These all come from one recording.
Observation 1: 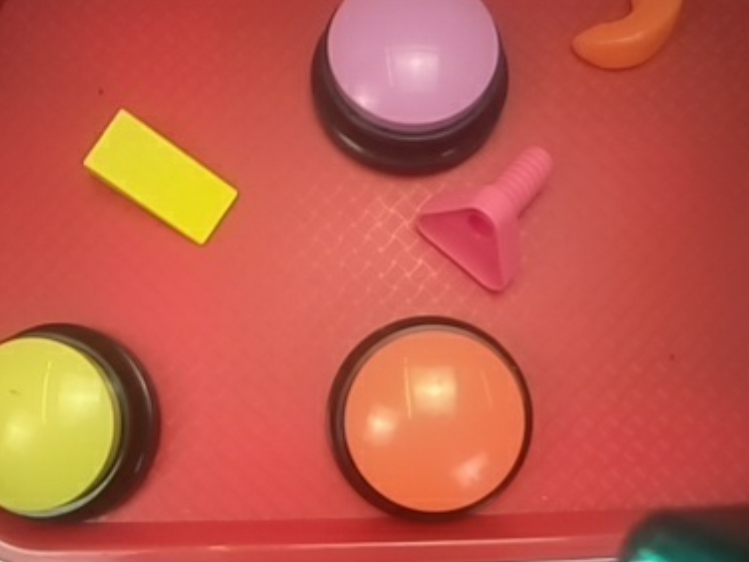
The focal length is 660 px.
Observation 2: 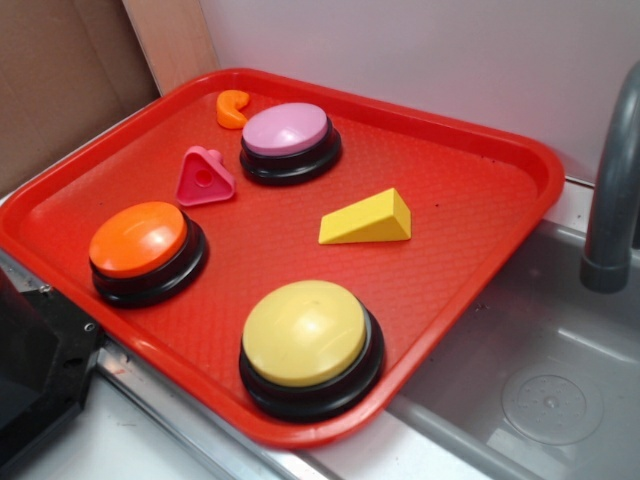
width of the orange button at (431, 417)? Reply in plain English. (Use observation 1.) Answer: My estimate is 3.1 inches.
